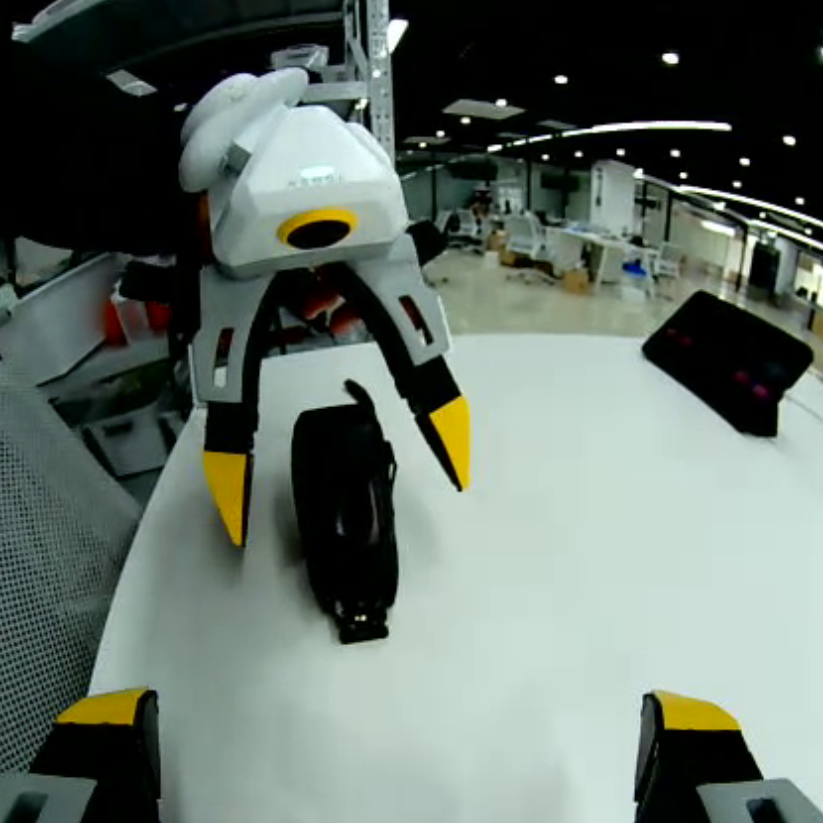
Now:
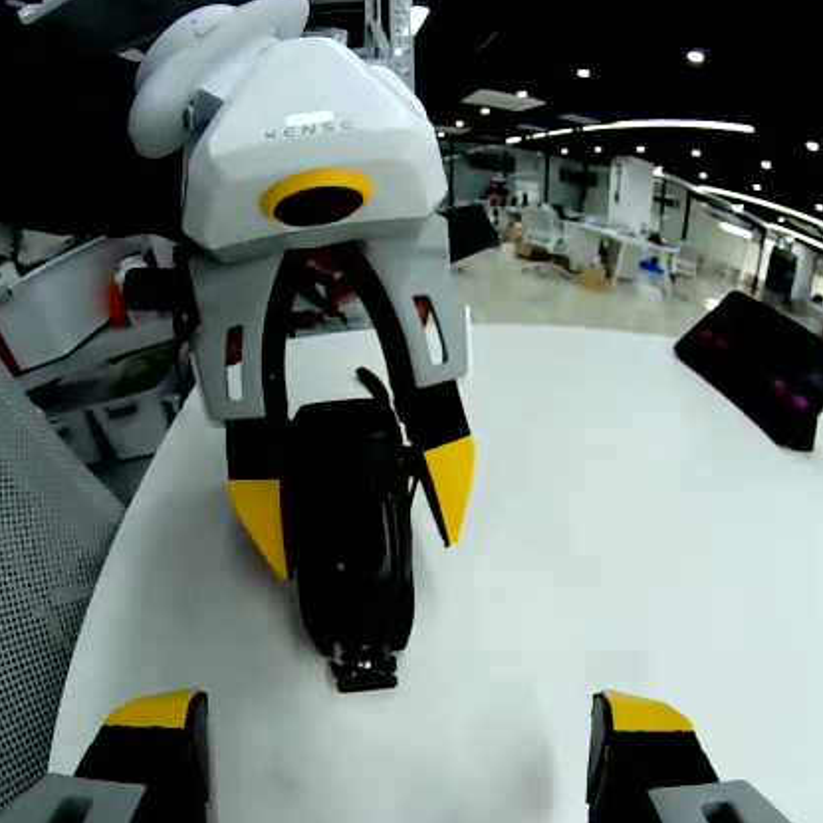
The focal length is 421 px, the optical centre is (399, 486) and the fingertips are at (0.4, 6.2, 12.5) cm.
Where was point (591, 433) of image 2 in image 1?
[559, 429]
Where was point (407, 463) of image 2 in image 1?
[388, 453]
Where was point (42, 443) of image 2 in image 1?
[69, 453]
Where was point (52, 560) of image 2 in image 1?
[74, 560]
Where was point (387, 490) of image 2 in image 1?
[373, 473]
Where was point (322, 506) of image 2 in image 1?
[319, 483]
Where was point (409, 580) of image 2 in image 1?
[393, 546]
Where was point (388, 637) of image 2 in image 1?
[381, 595]
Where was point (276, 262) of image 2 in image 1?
[270, 276]
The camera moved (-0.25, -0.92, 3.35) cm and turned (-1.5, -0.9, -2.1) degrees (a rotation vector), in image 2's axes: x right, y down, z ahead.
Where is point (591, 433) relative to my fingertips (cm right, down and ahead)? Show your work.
In image 1: (559, 429)
Lens distortion: too large to triangulate
Estimated depth ≈ 29.7 cm
Right of the camera ≈ 14.7 cm
Down from the camera ≈ -4.1 cm
Offset = (right, down, depth) - fingertips = (14.7, -4.1, 29.7) - (0.4, 6.2, 12.5) = (14.3, -10.3, 17.2) cm
If I closed now, would that point be between the fingertips? no
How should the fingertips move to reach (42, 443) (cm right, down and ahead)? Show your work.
In image 1: (69, 453)
Lens distortion: too large to triangulate
Estimated depth ≈ 20.0 cm
Right of the camera ≈ -23.3 cm
Down from the camera ≈ -2.8 cm
Offset = (right, down, depth) - fingertips = (-23.3, -2.8, 20.0) - (0.4, 6.2, 12.5) = (-23.7, -9.0, 7.5) cm
If I closed now, would that point be between the fingertips? no
